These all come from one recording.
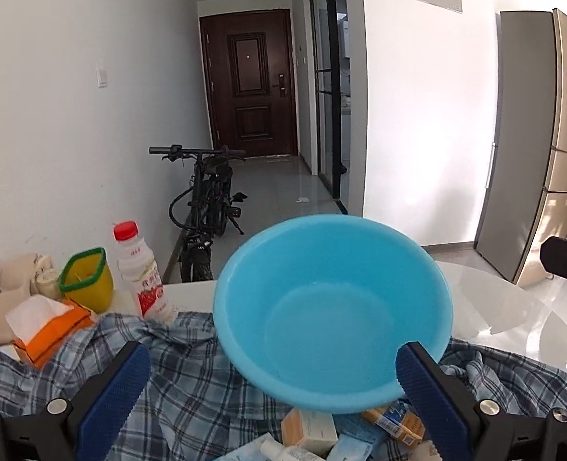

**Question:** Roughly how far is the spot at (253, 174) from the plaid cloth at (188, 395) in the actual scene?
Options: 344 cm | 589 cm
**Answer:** 344 cm

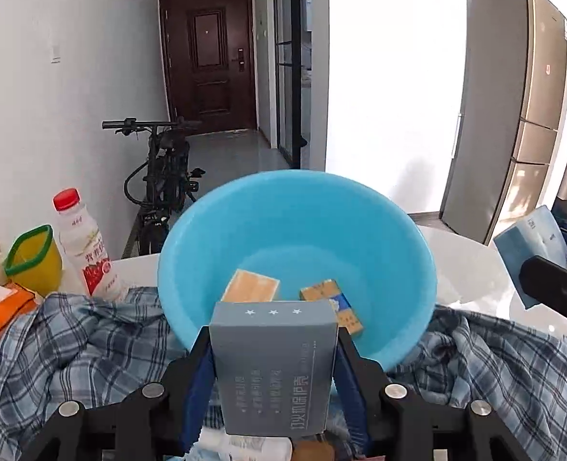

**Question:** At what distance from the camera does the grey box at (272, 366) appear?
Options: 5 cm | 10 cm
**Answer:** 10 cm

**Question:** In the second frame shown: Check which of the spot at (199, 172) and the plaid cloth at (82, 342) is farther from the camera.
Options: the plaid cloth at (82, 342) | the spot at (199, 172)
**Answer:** the spot at (199, 172)

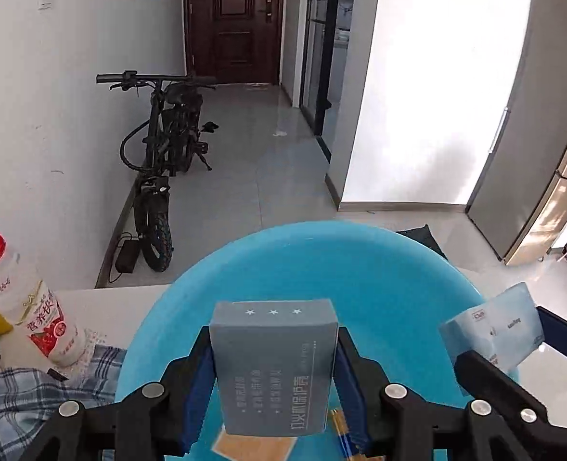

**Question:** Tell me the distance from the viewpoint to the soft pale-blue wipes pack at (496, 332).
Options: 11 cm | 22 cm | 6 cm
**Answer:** 11 cm

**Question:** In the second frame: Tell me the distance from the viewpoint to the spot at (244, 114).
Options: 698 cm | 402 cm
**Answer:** 402 cm

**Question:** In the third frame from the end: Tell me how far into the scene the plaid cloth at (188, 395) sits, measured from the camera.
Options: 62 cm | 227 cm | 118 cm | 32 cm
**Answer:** 32 cm

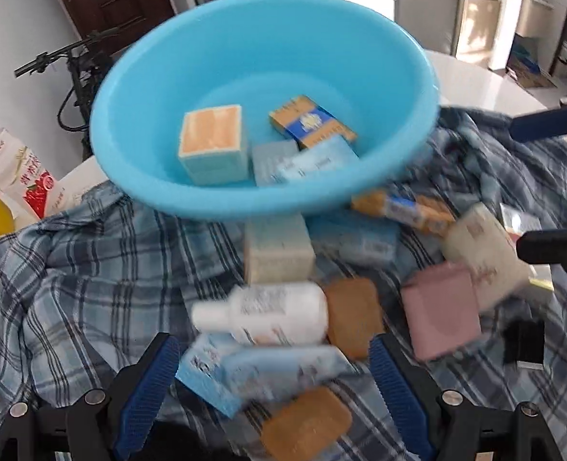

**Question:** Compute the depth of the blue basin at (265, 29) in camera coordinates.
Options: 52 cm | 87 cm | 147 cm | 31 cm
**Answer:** 31 cm

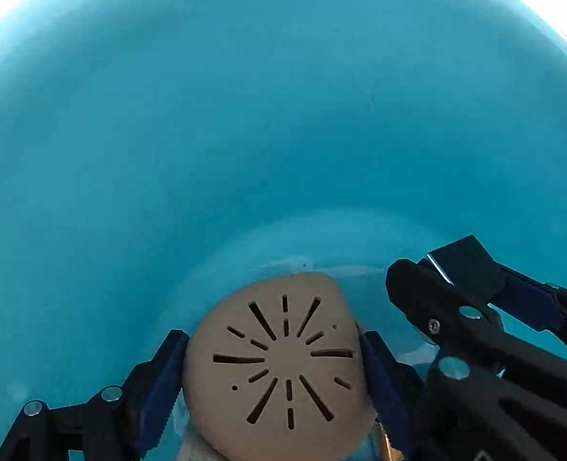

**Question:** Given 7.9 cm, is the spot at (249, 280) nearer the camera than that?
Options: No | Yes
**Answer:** No

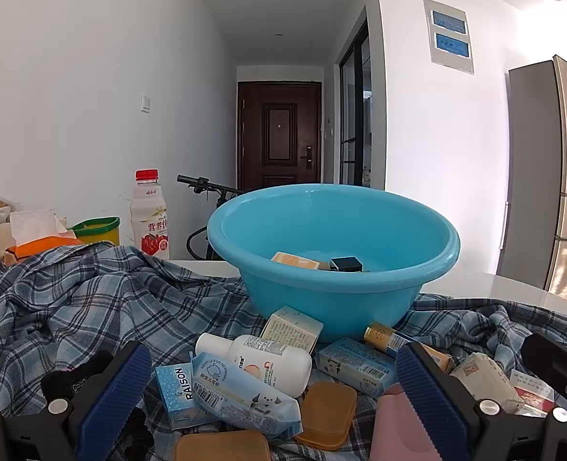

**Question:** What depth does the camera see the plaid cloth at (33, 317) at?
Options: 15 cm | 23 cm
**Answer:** 23 cm

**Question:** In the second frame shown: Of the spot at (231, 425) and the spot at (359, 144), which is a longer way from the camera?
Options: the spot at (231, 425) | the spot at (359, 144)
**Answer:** the spot at (359, 144)

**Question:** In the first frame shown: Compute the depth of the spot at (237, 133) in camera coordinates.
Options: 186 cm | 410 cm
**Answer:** 410 cm

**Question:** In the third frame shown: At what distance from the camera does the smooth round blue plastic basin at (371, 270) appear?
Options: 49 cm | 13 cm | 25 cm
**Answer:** 25 cm

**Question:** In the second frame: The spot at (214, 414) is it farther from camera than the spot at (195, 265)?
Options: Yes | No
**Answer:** No

